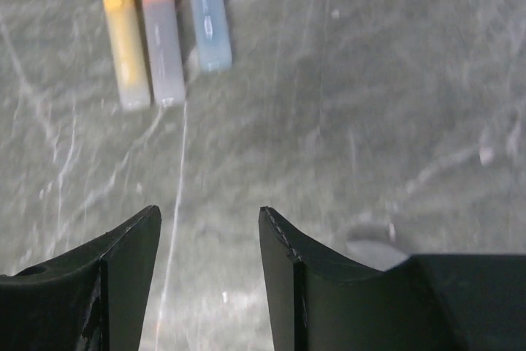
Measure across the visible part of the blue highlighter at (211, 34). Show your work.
Real size ≈ 2.3 cm
Opposite edges: (196, 36), (228, 32)
Size in the image = √((228 − 196)² + (36 − 32)²) = 32 px
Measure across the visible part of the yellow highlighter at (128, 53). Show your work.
Real size ≈ 2.2 cm
Opposite edges: (113, 56), (142, 51)
Size in the image = √((142 − 113)² + (56 − 51)²) = 29 px
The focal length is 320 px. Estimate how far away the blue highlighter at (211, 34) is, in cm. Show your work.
Depth = focal length × real size / size in the image = 320 × 2.3 / 32 = 23.0 cm
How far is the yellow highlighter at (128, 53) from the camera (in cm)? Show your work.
Depth = focal length × real size / size in the image = 320 × 2.2 / 29 = 24.3 cm
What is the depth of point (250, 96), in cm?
23.1
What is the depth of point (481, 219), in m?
0.203
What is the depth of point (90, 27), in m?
0.255
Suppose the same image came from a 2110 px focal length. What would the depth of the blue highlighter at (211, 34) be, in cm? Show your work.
Depth = focal length × real size / size in the image = 2110 × 2.3 / 32 = 151.7 cm
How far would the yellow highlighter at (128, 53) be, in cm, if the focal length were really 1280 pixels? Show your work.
Depth = focal length × real size / size in the image = 1280 × 2.2 / 29 = 97.1 cm
